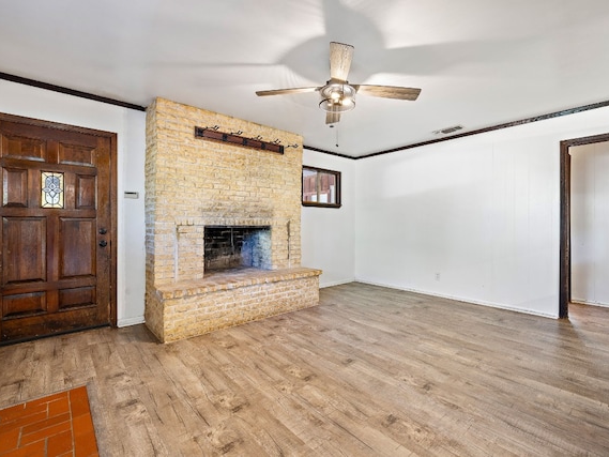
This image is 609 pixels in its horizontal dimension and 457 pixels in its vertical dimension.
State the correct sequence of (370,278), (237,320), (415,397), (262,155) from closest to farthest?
(415,397) → (237,320) → (262,155) → (370,278)

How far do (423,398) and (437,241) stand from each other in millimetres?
3381

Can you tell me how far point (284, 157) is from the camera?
4554 millimetres

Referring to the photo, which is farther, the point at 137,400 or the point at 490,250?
the point at 490,250

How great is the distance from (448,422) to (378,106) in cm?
318

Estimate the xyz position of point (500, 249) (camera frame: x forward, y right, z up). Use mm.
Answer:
(4213, 2879, -314)

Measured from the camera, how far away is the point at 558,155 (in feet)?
12.2

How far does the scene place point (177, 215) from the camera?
11.4ft

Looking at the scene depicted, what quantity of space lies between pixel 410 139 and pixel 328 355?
3.83 m

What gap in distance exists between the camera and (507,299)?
4148 mm

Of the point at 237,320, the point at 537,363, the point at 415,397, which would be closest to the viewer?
the point at 415,397

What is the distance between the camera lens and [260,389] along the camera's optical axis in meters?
2.18

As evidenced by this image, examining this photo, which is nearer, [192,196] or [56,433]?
[56,433]

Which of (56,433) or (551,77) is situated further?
(551,77)

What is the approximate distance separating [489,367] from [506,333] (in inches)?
41.1

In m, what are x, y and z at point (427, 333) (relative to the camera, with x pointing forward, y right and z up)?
(3.26, 1.39, -1.18)

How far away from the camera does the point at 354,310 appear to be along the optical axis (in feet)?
13.5

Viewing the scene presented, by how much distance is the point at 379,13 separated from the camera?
6.40 ft

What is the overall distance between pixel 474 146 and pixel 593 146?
1.80m

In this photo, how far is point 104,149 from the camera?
3456 mm

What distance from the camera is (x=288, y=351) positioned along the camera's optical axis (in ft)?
9.25

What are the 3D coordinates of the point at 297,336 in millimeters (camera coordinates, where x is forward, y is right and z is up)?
(3195, -78, -1180)

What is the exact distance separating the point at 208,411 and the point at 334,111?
255 centimetres
